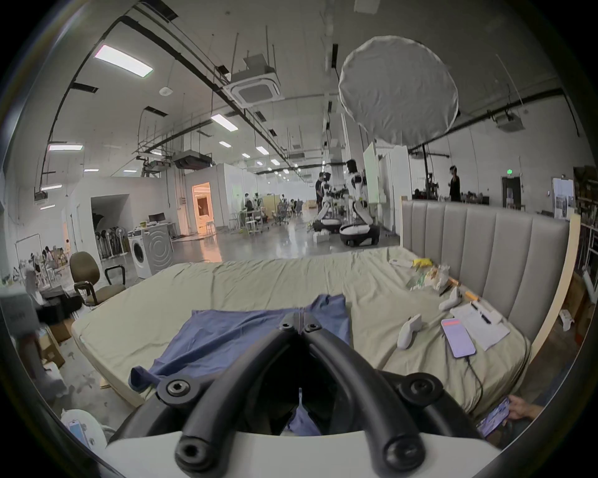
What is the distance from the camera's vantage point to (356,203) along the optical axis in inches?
115.14

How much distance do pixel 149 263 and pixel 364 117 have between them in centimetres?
323.5

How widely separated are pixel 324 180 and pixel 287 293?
3.897 meters

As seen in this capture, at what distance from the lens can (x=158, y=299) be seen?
0.725m

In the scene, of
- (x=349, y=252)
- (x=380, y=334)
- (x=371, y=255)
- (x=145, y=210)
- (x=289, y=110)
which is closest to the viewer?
(x=380, y=334)

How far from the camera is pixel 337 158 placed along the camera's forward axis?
6.958 m

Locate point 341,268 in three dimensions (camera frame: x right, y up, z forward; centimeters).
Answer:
(24.3, -16.4, 98.1)

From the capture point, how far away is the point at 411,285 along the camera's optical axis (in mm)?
655

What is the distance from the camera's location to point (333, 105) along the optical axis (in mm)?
5558

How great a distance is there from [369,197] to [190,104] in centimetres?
671.7

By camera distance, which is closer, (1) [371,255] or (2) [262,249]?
(1) [371,255]

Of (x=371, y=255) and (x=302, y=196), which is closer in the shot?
(x=371, y=255)

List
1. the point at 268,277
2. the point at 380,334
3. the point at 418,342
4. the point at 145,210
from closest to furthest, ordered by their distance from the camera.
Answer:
the point at 418,342
the point at 380,334
the point at 268,277
the point at 145,210

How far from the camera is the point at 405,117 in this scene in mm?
881

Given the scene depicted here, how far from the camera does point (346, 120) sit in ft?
17.228

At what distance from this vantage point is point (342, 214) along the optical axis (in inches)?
172.60

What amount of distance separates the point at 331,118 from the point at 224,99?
15.562 feet

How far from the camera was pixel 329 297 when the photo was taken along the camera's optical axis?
0.646 meters

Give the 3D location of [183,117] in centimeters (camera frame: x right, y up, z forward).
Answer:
(-454.2, 477.7, 484.6)

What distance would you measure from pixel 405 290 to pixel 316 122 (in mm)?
8433

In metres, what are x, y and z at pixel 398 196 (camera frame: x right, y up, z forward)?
(1.871, 0.804, 2.927)

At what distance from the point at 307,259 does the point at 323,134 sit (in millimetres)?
7758

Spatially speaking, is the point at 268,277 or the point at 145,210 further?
the point at 145,210
